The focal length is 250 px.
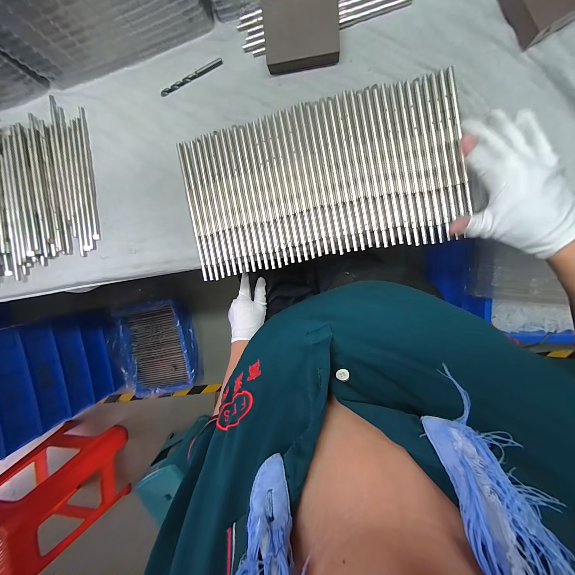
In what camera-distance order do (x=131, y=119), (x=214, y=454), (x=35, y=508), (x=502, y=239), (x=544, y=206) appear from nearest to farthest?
(x=214, y=454), (x=544, y=206), (x=502, y=239), (x=131, y=119), (x=35, y=508)

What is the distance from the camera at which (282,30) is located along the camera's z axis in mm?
319

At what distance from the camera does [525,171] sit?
0.810 feet

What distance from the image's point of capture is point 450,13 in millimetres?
313

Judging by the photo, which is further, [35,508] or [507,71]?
[35,508]

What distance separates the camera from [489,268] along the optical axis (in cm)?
57.0

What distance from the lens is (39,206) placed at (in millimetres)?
423

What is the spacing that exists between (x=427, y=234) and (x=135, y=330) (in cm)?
127.3

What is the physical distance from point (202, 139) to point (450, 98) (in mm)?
340

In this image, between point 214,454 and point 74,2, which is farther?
point 74,2

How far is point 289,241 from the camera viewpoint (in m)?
0.362

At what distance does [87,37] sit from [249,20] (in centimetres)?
22.6

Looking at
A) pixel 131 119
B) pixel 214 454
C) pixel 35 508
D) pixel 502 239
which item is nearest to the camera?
pixel 214 454

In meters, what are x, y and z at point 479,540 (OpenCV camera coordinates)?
(0.083, 0.109, 0.107)

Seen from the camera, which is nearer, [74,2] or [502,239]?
[502,239]

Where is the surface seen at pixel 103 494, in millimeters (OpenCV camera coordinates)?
(-906, 1019, 1225)

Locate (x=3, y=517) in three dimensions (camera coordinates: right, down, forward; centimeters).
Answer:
(-107.1, 86.8, 93.9)

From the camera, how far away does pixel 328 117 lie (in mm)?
341

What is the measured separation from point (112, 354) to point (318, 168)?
1.335m

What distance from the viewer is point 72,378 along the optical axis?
1.034 meters

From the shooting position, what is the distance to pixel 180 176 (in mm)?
384

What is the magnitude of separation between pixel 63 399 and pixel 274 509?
1.267 m

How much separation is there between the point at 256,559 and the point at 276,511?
0.069 ft
